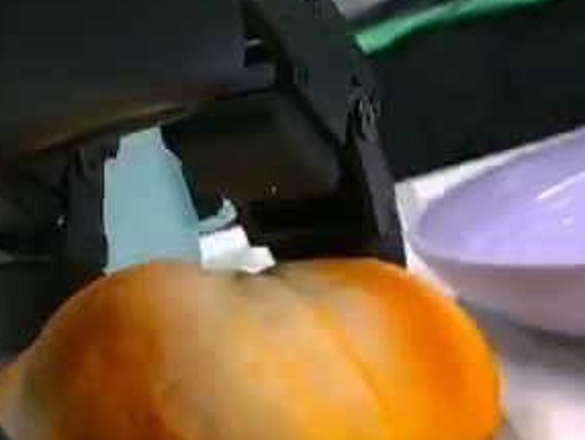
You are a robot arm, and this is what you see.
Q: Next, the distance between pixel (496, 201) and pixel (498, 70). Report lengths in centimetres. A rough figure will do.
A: 55 cm
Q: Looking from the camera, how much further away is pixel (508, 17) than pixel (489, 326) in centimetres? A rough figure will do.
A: 57 cm
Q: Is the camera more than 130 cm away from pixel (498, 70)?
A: no
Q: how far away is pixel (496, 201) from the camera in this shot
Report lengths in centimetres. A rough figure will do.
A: 27 cm
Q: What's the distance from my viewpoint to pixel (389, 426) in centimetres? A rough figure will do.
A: 12 cm
